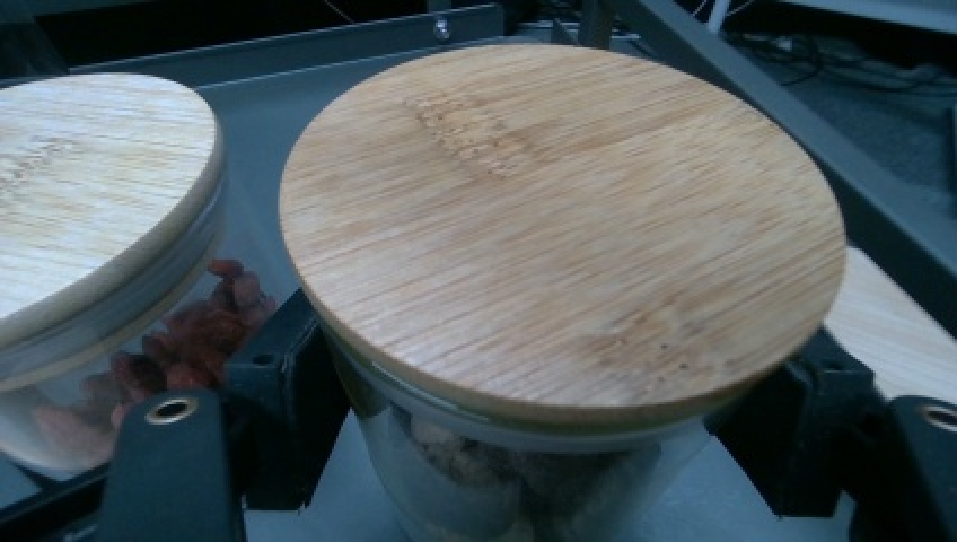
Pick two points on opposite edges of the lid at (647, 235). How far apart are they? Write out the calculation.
True size ≈ 7.0 cm
Edges: (285, 235), (843, 235)
Size in pixels = 843 - 285 = 558 px
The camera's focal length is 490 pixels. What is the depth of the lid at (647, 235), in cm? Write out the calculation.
Depth = focal length * true size / size in pixels = 490 * 7.0 / 558 = 6.1 cm
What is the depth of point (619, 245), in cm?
6.1
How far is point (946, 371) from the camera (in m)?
0.28
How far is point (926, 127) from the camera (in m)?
1.38
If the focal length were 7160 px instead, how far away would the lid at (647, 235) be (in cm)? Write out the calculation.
Depth = focal length * true size / size in pixels = 7160 * 7.0 / 558 = 89.8 cm
